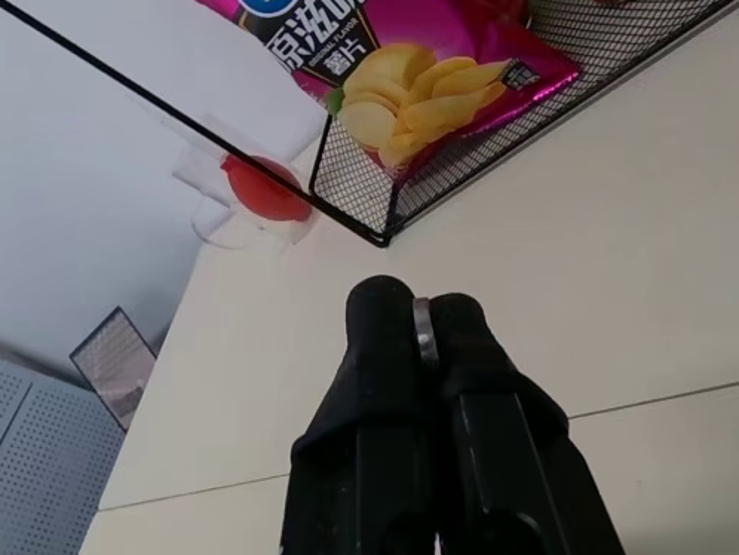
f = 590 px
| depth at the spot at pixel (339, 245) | 18.6 in |
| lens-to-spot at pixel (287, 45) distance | 12.6 in |
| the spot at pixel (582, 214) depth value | 10.5 in |
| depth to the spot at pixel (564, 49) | 13.3 in |
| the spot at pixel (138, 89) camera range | 12.9 in |
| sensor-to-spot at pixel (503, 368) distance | 2.9 in |
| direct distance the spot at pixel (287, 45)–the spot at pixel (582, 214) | 7.2 in |
